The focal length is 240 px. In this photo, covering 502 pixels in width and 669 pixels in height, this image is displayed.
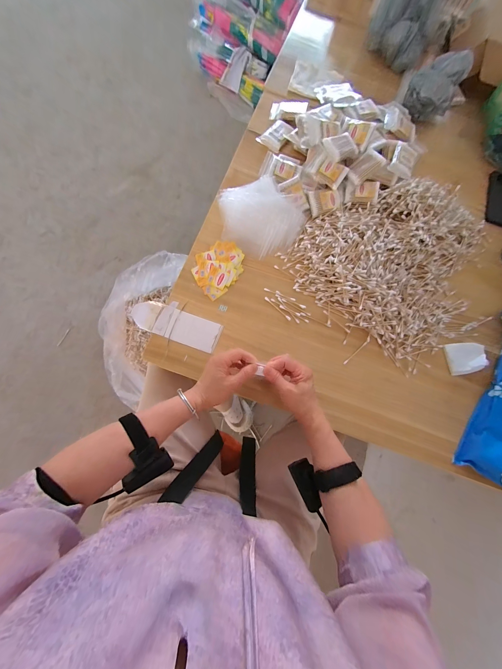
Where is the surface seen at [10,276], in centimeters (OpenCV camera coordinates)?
(-111.6, -26.7, 110.8)

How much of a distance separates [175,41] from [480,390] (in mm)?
2214

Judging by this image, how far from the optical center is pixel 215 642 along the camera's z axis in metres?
0.168

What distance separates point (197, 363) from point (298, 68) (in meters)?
0.828

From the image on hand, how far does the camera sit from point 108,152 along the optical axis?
4.203 ft

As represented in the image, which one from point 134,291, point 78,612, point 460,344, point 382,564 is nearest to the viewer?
point 78,612

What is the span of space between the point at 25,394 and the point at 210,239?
3.435 ft

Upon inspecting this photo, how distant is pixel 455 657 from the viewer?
453 mm

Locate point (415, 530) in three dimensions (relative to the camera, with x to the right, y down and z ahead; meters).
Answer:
(0.405, 0.483, 0.587)

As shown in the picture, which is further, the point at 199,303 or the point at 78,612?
the point at 199,303

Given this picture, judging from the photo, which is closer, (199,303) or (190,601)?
(190,601)

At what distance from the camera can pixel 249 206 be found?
1.670 feet

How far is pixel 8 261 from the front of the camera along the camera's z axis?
112.2 cm

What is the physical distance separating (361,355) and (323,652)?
0.401m

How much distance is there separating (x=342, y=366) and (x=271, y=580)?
0.356 metres

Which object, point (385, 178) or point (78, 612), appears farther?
point (385, 178)

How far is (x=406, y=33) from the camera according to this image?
61.5cm

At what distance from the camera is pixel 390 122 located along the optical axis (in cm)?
55.4

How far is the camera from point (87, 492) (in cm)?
28.4

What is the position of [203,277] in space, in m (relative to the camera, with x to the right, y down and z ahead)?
(-0.100, -0.120, 0.505)

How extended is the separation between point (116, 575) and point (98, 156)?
169.7 cm

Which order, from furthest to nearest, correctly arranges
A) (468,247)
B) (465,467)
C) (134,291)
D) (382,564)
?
1. (134,291)
2. (468,247)
3. (465,467)
4. (382,564)

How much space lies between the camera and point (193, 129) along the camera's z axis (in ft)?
4.203
